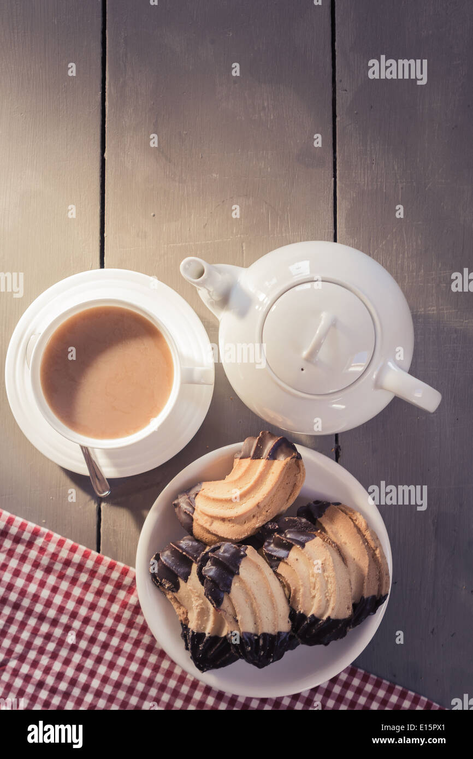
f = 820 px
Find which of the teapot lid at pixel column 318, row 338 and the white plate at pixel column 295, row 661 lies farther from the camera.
the white plate

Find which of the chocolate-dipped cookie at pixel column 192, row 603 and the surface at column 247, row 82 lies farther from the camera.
the surface at column 247, row 82

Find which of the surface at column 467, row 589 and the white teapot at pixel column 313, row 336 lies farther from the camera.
the surface at column 467, row 589

